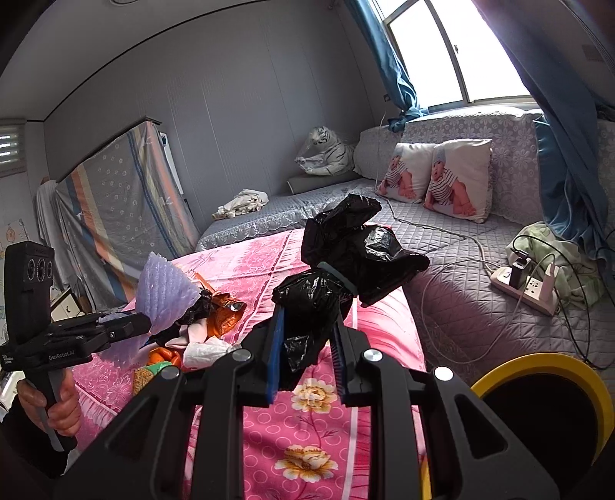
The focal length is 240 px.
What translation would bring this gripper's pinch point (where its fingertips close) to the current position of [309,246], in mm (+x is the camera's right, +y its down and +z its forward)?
(1, -39, 27)

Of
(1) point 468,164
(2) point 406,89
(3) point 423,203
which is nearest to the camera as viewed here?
(1) point 468,164

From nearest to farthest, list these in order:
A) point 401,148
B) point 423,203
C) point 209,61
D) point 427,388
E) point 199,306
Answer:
point 427,388 < point 199,306 < point 423,203 < point 401,148 < point 209,61

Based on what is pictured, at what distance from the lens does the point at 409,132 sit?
4.645 ft

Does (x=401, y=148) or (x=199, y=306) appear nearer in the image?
(x=199, y=306)

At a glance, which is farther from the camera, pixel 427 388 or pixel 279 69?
pixel 279 69

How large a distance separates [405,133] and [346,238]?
1711 mm

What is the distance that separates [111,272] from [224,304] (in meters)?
2.46

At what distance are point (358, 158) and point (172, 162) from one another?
194.4cm

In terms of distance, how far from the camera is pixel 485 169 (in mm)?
747

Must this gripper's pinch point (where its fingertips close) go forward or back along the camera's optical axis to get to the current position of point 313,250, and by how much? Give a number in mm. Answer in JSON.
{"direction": "forward", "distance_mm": 24}

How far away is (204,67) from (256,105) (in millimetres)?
829

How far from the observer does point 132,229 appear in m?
1.81

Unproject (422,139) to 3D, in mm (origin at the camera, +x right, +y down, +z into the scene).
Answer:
(742, -714, 1277)

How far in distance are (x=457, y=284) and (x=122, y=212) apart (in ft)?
8.27

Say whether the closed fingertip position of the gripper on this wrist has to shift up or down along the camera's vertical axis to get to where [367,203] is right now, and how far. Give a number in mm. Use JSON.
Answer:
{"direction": "up", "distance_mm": 67}

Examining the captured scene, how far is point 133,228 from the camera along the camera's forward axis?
1.81 meters

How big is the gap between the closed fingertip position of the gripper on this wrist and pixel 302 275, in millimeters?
23

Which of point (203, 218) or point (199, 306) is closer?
point (199, 306)

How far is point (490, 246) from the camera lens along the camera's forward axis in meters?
0.59

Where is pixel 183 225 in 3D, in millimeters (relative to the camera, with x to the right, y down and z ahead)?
(-1134, -221, 1956)

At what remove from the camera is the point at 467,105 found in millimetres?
1181

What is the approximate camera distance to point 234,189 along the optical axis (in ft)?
7.90

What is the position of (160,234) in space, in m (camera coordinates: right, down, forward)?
(-1.364, -0.142, 1.896)

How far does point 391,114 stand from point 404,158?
109.4 centimetres

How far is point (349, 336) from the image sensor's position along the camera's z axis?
0.09 metres

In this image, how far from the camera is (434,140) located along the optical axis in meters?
1.17
